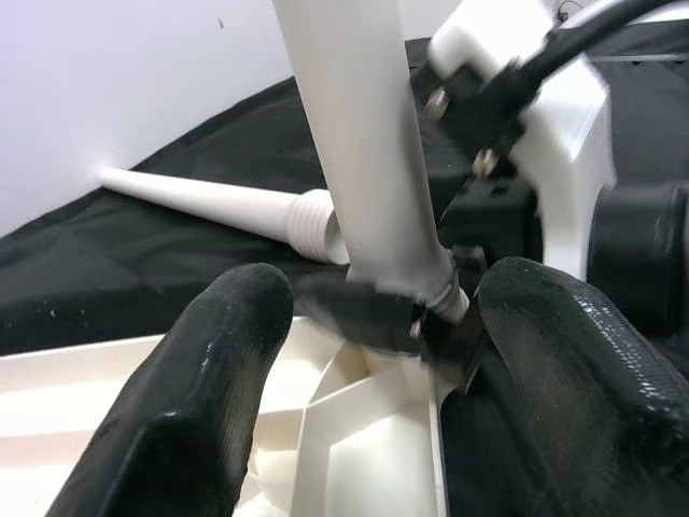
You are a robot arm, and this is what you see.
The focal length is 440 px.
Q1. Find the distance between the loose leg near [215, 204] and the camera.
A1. The loose leg near [215, 204] lies at roughly 319 mm from the camera.

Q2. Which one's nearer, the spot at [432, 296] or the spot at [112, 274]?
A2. Between the spot at [432, 296] and the spot at [112, 274], the lens is nearest to the spot at [432, 296].

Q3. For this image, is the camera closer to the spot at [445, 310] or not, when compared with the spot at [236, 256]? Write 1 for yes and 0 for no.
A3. 1

